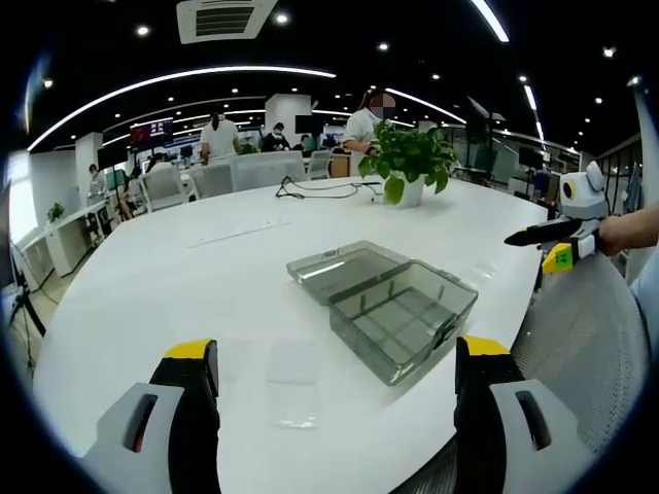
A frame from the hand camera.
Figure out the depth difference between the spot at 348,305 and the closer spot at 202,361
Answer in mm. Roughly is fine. 190
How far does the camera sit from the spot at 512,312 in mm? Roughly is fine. 248
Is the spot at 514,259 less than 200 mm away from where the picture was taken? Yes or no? No
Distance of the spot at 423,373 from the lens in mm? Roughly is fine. 188
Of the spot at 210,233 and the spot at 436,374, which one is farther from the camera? spot at 210,233
